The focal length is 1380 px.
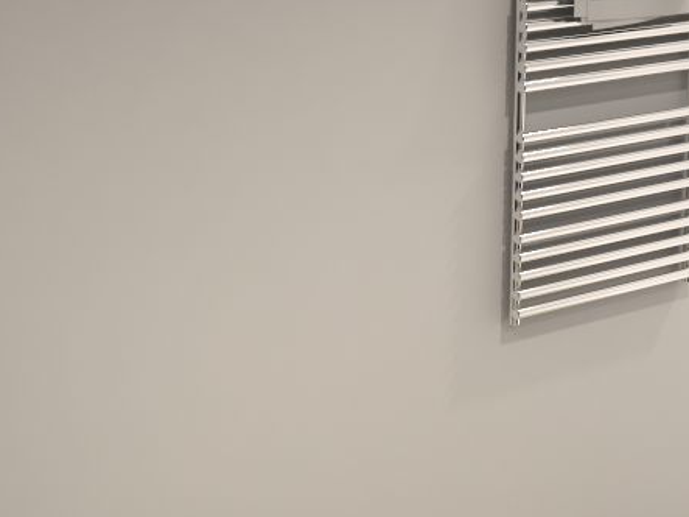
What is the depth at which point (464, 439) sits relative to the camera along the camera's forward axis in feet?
8.45

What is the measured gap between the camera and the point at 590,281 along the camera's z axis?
2607 millimetres

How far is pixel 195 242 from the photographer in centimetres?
214

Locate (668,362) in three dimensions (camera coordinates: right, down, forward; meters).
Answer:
(0.64, 0.20, 2.85)

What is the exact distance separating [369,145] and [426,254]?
0.24 metres

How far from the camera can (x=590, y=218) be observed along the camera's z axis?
2.58 metres

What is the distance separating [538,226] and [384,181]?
373mm

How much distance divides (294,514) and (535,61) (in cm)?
88

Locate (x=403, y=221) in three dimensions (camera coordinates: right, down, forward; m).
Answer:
(0.10, -0.06, 2.37)

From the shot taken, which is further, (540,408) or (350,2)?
(540,408)

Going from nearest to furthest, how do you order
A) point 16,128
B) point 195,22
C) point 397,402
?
1. point 16,128
2. point 195,22
3. point 397,402

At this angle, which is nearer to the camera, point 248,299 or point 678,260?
point 248,299

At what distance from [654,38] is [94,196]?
116 centimetres

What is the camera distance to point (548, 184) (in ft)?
8.37

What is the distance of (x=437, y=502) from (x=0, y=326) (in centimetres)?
96

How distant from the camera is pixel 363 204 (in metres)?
2.31

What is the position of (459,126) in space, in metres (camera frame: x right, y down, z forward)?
(0.20, -0.23, 2.40)

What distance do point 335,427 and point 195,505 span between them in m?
0.29

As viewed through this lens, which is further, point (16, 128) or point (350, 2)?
point (350, 2)

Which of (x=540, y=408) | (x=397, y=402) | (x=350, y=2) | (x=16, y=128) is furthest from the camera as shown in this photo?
(x=540, y=408)

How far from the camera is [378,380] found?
2422 millimetres

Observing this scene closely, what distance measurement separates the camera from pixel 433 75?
7.67 feet

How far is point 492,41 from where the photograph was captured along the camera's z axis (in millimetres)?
2396
